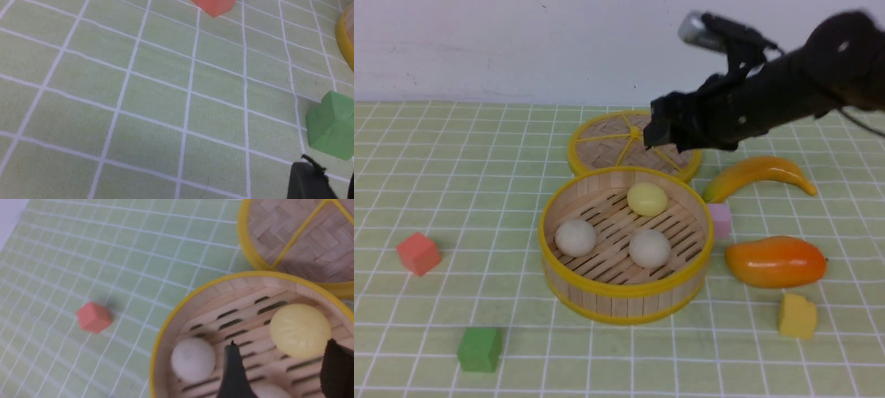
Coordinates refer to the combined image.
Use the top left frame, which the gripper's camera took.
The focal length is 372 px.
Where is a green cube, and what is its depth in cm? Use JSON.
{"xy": [340, 124], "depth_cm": 27.7}
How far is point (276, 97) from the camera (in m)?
0.322
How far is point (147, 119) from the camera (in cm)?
25.1
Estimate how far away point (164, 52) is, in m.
0.305
